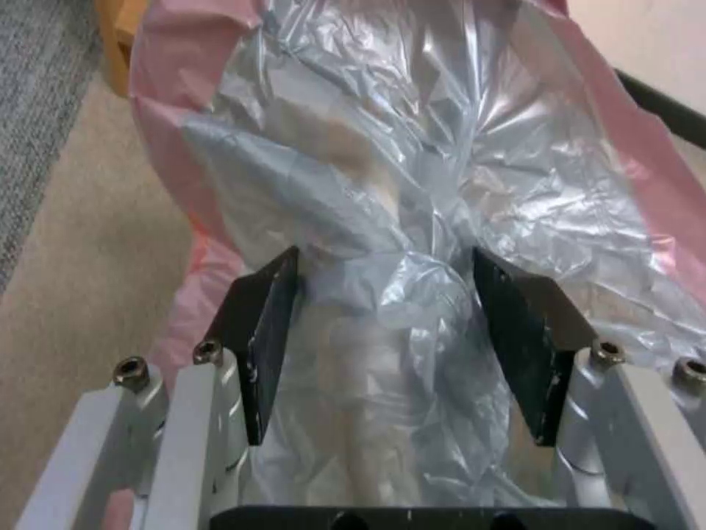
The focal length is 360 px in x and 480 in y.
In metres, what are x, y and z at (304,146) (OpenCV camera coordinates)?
(-0.017, -0.030, 0.124)

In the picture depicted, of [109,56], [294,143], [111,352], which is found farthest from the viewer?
[109,56]

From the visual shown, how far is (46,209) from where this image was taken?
0.334 metres

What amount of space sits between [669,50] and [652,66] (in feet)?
0.097

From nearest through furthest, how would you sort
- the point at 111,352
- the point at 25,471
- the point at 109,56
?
1. the point at 25,471
2. the point at 111,352
3. the point at 109,56

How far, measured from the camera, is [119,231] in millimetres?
350

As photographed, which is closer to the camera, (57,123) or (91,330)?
(91,330)

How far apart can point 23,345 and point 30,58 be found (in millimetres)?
238

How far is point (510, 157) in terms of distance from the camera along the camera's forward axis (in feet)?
0.479

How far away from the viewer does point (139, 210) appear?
1.190 ft

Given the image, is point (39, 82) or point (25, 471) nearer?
point (25, 471)

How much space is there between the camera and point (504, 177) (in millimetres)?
145

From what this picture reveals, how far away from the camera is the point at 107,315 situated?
31.9 cm

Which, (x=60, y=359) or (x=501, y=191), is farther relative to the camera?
(x=60, y=359)

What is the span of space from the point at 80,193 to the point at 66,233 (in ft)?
0.112

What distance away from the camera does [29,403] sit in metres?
0.281

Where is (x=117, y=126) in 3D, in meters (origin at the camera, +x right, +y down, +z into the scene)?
(-0.253, -0.110, 0.383)

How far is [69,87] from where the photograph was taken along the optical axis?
1.251 feet

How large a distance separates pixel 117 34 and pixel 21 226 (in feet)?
0.519

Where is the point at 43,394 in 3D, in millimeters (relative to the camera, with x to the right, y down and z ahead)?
(-246, 77, 285)

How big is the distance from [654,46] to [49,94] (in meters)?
0.967

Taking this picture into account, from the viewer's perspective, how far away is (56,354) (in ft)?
0.976

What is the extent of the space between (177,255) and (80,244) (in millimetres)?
83
